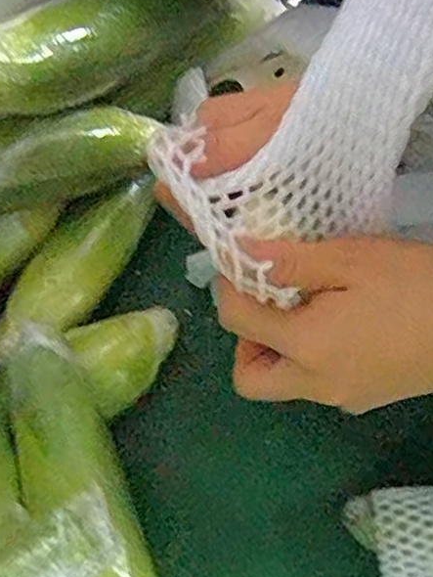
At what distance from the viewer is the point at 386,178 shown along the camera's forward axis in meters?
0.237

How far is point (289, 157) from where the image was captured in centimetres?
24.8

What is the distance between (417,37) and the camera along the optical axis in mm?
206

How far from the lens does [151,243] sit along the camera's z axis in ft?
1.631

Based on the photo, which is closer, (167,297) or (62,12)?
(62,12)

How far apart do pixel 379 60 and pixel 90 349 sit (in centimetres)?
28.4

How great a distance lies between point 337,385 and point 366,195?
0.265ft

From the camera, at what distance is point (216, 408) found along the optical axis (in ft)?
1.528

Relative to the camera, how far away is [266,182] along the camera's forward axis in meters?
0.253

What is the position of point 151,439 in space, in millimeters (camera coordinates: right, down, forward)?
(-45, 107, 462)

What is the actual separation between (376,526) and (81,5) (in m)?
0.380

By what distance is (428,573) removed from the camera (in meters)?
0.377

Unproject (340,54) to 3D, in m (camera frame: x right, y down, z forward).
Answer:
(0.048, -0.091, 0.231)

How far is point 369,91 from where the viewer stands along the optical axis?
222 millimetres

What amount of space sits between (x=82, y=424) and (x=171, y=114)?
246 millimetres

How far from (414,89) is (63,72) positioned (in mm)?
259

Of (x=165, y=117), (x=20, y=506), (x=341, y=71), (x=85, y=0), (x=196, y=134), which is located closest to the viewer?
(x=341, y=71)

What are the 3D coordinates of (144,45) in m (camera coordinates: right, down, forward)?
(-0.050, -0.170, 0.426)

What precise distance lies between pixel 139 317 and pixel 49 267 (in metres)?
0.077

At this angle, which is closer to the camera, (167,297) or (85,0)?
(85,0)

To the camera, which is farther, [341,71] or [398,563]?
[398,563]

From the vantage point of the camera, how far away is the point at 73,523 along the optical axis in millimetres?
312

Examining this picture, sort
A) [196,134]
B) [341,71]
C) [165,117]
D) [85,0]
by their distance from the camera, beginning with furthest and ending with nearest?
[165,117] > [85,0] > [196,134] > [341,71]
